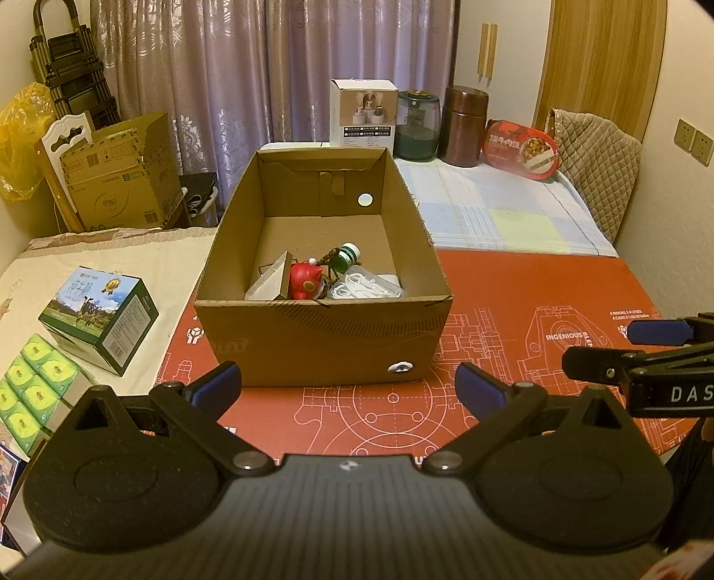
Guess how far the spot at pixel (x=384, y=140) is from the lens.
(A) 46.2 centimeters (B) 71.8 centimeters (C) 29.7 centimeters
B
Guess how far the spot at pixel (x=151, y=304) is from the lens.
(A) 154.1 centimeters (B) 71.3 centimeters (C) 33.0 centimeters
B
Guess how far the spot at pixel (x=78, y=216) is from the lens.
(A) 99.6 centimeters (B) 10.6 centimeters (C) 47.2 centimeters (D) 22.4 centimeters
A
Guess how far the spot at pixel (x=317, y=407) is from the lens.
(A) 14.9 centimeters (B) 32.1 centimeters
B
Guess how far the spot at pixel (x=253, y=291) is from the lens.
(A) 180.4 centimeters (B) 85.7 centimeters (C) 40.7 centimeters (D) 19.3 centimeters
C
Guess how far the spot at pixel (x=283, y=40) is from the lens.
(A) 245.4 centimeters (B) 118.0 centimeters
B
